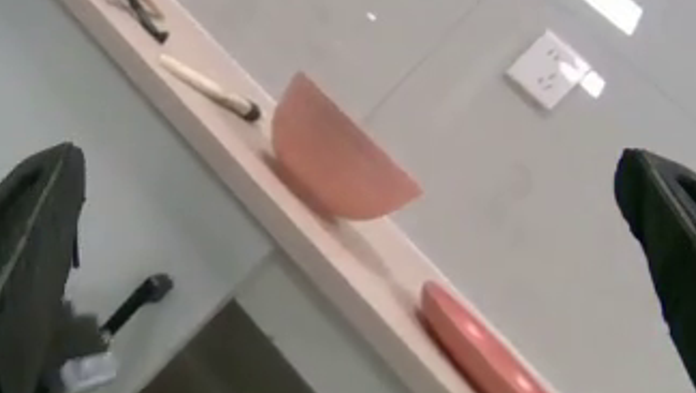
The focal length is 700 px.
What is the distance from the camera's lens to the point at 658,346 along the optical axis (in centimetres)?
95.1

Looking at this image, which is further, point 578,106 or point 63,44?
point 578,106

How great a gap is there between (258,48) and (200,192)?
0.667m

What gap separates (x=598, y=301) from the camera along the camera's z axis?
97.3 centimetres

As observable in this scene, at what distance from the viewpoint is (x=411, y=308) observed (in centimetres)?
55.0

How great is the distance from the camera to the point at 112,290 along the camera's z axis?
50.9 cm

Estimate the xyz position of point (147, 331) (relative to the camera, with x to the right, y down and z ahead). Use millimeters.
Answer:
(-146, 98, 501)

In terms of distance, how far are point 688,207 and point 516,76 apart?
0.947m

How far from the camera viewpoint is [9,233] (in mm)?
94

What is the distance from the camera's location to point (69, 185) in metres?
0.114

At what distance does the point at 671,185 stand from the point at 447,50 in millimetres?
962

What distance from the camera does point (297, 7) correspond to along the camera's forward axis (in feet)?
3.637

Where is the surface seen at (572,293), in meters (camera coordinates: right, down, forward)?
(0.302, 0.131, 0.981)

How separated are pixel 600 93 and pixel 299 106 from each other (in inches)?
23.34

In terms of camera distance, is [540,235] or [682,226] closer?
[682,226]

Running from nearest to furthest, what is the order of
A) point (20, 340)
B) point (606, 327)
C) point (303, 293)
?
point (20, 340) → point (303, 293) → point (606, 327)

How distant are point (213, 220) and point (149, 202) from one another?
0.178ft

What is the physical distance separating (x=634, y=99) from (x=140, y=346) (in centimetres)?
75.1

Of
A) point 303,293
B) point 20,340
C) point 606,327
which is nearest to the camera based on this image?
point 20,340

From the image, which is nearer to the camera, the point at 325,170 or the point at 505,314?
the point at 325,170

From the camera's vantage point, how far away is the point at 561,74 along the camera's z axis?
39.50 inches

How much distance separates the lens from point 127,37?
0.519 metres

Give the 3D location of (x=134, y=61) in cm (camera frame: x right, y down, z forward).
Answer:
(-15.8, -10.0, 50.6)
